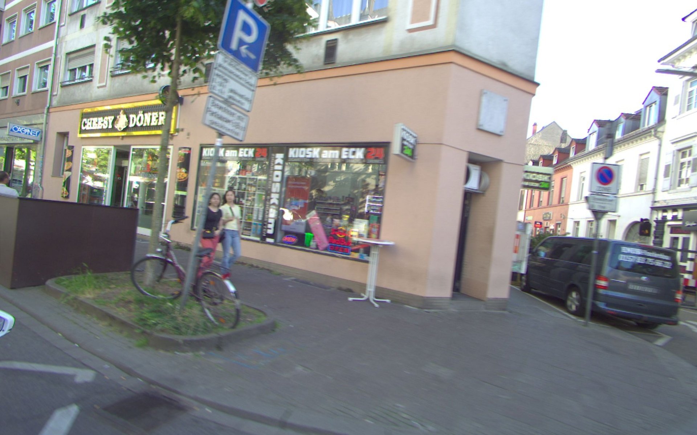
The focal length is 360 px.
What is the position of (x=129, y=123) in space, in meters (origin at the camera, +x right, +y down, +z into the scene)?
(-7.13, -3.23, 11.60)

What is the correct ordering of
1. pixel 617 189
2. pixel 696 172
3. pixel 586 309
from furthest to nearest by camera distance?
1. pixel 696 172
2. pixel 586 309
3. pixel 617 189

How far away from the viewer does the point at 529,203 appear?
131ft

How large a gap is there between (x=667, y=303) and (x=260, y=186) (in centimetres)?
943

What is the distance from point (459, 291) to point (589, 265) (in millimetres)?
3324

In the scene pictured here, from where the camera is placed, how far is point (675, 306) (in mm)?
7750

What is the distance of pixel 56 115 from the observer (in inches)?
581

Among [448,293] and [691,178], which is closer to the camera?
[448,293]

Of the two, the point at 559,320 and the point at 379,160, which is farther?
the point at 559,320

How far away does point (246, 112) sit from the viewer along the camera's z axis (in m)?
4.21

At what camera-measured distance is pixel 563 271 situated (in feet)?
30.6

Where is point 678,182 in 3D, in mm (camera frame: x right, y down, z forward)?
(17250, -2238, 18818)

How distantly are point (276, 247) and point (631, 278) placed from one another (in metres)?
7.87

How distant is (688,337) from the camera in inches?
315

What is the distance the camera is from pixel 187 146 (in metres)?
10.2

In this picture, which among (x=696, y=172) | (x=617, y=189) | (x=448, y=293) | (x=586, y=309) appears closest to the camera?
(x=448, y=293)

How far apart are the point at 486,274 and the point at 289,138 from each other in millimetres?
5154

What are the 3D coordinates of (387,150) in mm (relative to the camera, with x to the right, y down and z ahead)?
(730, -1436, 6932)

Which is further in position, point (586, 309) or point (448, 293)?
point (586, 309)

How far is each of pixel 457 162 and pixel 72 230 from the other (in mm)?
6454

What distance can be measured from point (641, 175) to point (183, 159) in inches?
994

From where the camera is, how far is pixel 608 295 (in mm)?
7843

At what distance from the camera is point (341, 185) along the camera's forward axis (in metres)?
12.7
